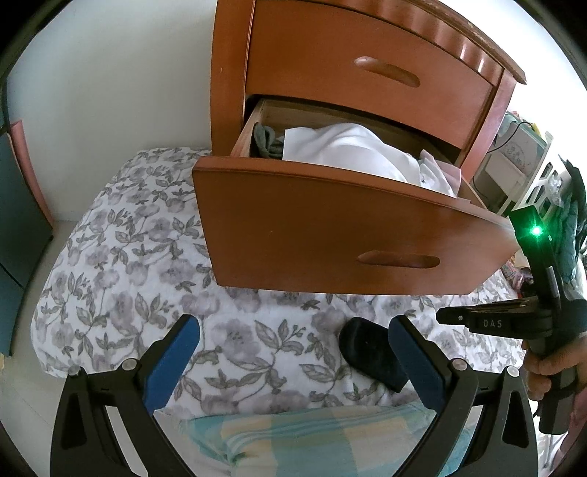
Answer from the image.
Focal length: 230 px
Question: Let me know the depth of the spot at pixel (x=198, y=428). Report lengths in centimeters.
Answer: 21.5 centimeters

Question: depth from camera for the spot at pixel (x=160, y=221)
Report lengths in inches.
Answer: 17.5 inches

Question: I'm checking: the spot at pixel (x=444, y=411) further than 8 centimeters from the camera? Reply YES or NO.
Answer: NO

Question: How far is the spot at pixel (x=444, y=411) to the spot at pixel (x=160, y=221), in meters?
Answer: 0.541 meters

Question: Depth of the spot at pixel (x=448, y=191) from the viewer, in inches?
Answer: 10.5 inches

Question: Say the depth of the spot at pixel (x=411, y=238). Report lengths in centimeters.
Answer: 18.5 centimeters

